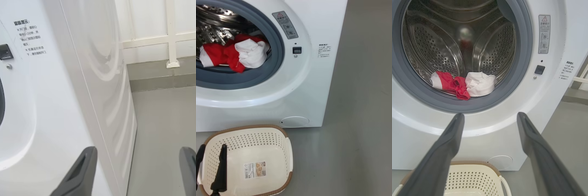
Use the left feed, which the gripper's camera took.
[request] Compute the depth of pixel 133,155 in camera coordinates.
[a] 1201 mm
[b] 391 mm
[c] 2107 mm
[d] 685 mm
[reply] d
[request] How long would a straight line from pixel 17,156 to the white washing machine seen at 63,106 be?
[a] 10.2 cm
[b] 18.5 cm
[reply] b
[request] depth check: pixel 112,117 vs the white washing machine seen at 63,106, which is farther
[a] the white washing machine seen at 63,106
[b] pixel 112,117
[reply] b
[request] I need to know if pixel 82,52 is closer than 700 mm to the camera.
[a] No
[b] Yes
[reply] b
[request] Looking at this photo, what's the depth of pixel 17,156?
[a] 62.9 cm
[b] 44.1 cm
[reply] b
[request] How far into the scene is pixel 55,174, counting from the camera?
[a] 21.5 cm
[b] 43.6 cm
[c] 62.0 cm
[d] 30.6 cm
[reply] b
